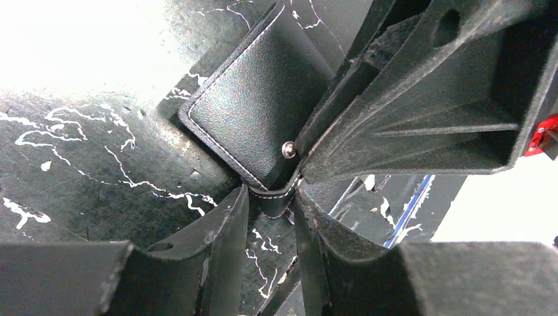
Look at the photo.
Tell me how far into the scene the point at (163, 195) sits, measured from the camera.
Roughly 133 mm.
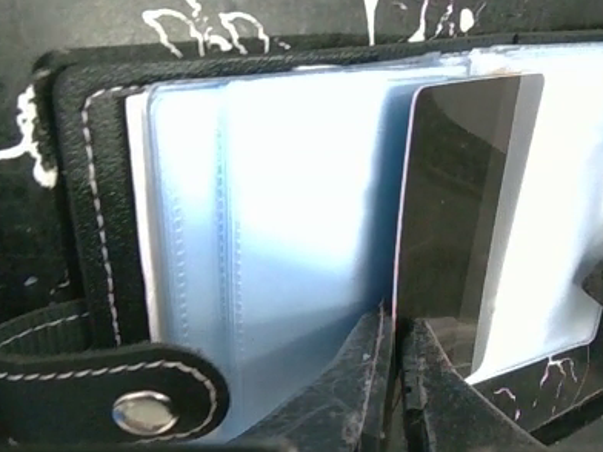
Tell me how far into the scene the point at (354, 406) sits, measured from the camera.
Roughly 92 mm.
